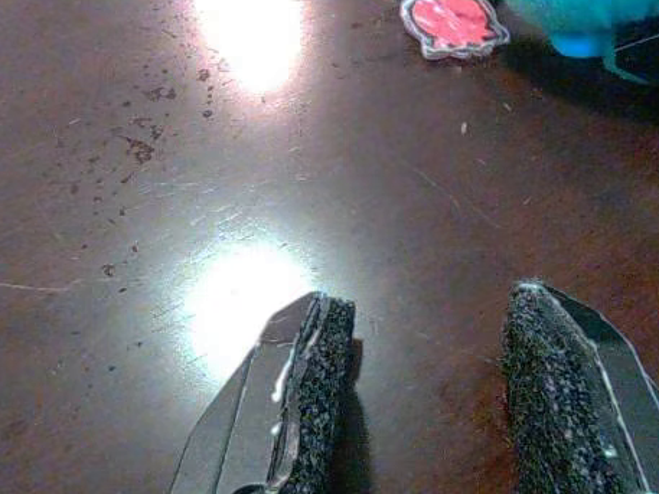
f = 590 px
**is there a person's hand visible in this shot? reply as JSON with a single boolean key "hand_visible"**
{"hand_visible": false}

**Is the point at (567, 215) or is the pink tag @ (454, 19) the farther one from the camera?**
I think the pink tag @ (454, 19).

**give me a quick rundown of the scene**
A wrist or gripper camera looks down at a dark brown, scratched, shiny surface with two bright light reflections and some worn specks on the left. Two dark gripper fingers with rough, textured inner pads come in from the bottom. At the top there's a flat pink piece with a pale, wavy border, and a teal-blue object is partly cut off in the top right corner.

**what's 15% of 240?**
15% of 240 is 36.

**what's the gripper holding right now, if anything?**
Nothing, the jaws are open and empty.

